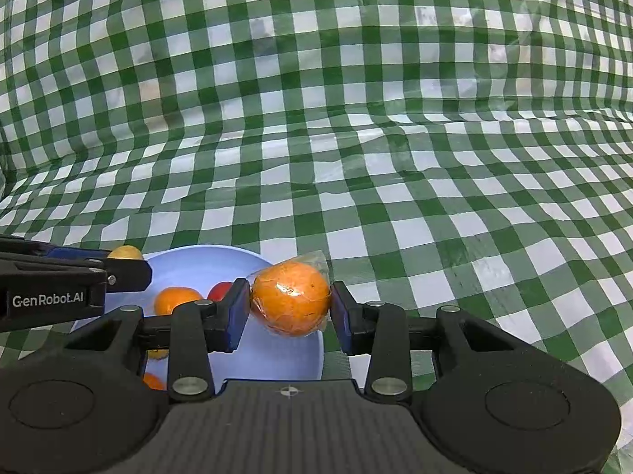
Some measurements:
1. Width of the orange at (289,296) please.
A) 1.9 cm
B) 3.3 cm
B) 3.3 cm
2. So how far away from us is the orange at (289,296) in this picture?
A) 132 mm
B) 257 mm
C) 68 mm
A) 132 mm
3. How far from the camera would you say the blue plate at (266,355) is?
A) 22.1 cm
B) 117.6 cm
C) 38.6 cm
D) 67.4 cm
A) 22.1 cm
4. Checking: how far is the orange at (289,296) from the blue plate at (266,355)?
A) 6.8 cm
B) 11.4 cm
B) 11.4 cm
